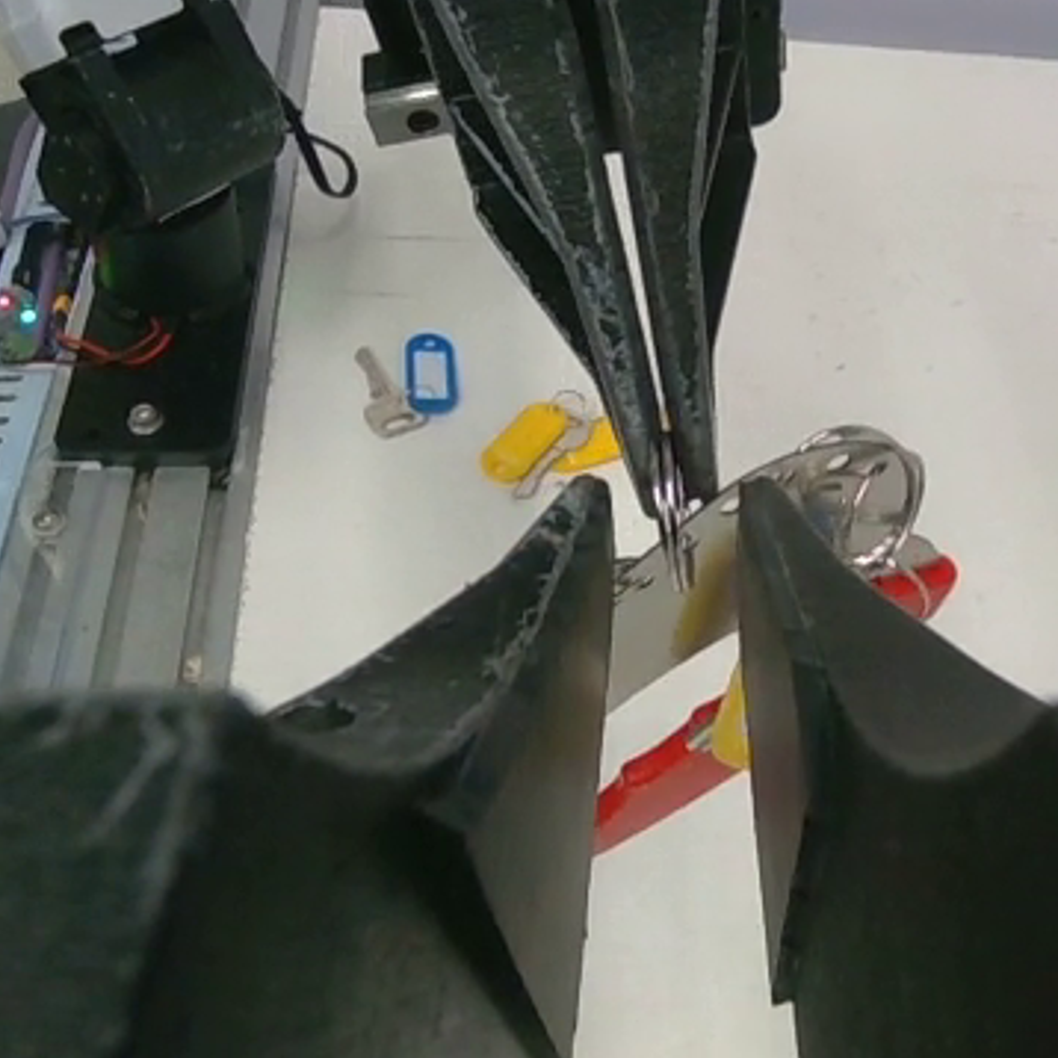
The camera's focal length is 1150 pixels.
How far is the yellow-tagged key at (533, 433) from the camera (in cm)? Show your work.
Real size ≈ 4.6 cm
Endpoints: (489, 478), (560, 406)
Apparent size = √((560 − 489)² + (478 − 406)²) = 101 px
Depth = focal length × real size / apparent size = 1150 × 4.6 / 101 = 52.4 cm
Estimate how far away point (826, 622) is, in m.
0.096
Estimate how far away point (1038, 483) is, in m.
0.550
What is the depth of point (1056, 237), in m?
0.679
